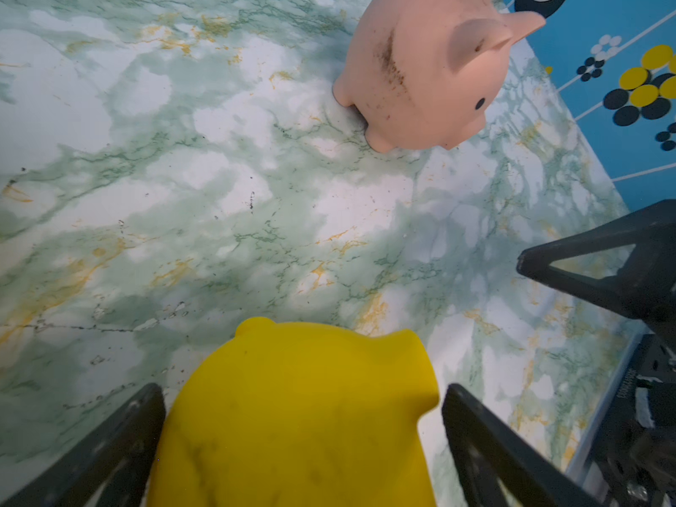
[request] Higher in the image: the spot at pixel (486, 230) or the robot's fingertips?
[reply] the spot at pixel (486, 230)
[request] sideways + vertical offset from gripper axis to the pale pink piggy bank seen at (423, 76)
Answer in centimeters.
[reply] 8.0cm to the right / 9.3cm up
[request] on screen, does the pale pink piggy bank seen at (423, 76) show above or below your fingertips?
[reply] above
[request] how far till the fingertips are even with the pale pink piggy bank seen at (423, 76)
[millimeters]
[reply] ~144mm
